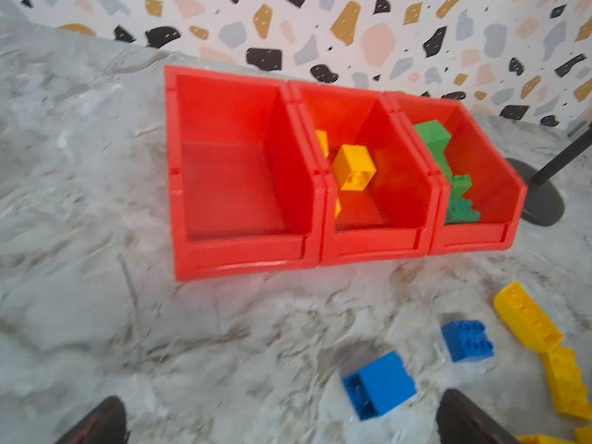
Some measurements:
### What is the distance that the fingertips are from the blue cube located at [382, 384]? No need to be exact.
166 mm

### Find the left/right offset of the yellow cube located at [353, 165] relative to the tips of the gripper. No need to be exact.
right by 87 mm

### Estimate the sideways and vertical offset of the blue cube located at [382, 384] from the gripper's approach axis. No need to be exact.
right by 77 mm / down by 109 mm

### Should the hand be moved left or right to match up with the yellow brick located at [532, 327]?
right

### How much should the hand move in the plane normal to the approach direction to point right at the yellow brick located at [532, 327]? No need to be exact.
right by 256 mm / down by 131 mm

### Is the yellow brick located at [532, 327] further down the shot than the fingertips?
no

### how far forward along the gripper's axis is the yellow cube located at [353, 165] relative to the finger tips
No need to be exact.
288 mm

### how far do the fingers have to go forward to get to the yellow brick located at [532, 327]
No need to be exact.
179 mm

